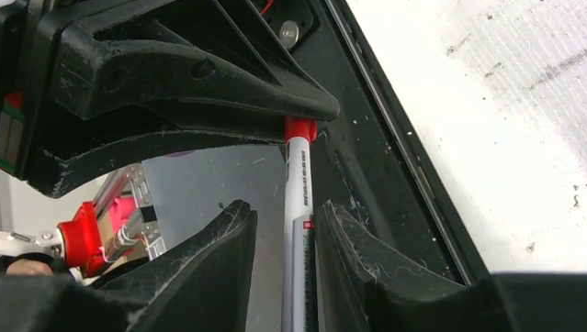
What depth does the camera see pixel (261, 131) at? Roughly is fine.
Answer: ~176 mm
What is the distance between the camera and pixel (224, 162)? Roughly is fine.
Answer: ~562 mm
Between pixel (308, 93) and pixel (140, 282), which is nearer the lens?
Answer: Pixel (140, 282)
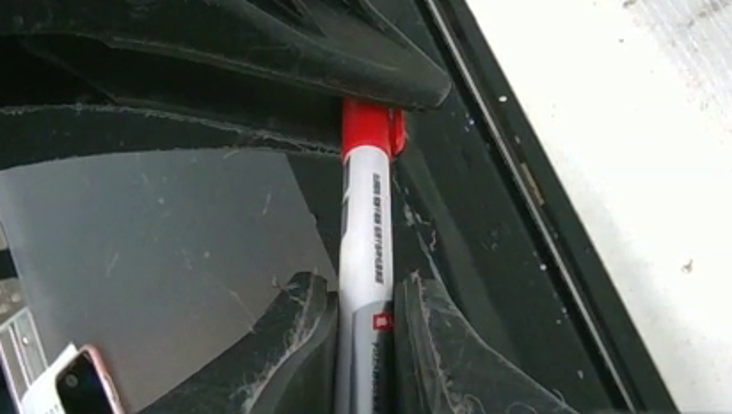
What depth does the camera see pixel (535, 57) at? Roughly is fine.
Answer: ~397 mm
What is the distance between the camera and pixel (421, 0)? Roughly is fine.
Answer: ~436 mm
Between pixel (580, 311) and pixel (318, 242), which is nearer the lens?
Answer: Pixel (580, 311)
